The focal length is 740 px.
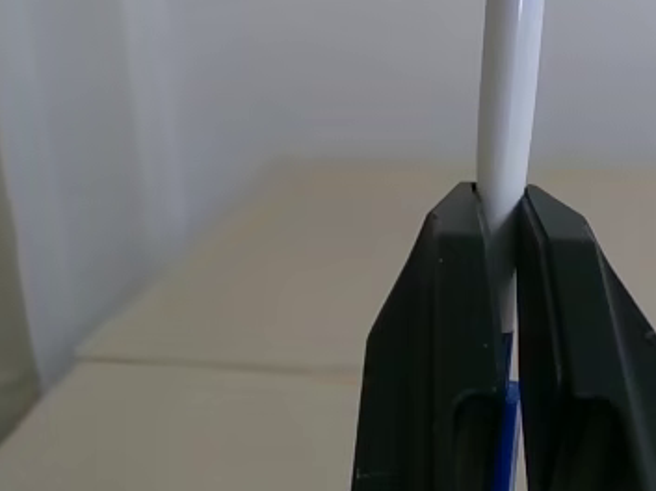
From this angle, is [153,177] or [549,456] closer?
[549,456]

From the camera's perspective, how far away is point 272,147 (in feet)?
3.46

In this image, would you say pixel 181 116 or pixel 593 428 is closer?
pixel 593 428

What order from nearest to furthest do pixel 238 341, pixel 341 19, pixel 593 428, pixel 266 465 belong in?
pixel 593 428 → pixel 266 465 → pixel 238 341 → pixel 341 19

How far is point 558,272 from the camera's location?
0.306 ft

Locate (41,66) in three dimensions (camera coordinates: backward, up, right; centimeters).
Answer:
(-107.0, 25.5, -40.0)

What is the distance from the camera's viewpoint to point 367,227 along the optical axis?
73.7 cm

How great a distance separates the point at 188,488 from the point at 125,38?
2.512ft

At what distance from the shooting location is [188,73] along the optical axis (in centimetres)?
103.0

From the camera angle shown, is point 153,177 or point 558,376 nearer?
point 558,376

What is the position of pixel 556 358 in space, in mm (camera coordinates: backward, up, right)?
(-83, -13, 26)

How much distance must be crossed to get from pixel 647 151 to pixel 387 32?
380 mm

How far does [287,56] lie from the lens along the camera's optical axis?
98.8 centimetres

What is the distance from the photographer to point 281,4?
959 millimetres

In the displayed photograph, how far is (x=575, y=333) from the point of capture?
0.278 feet

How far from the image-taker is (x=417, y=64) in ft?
3.11

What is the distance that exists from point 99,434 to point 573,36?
717 mm

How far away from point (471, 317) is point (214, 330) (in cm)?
49.7

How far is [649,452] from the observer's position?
0.236 ft

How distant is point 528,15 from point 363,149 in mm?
913

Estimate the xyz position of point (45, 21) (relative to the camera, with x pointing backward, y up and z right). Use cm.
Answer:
(-104.0, 31.1, -38.6)

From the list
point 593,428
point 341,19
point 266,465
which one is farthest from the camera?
point 341,19
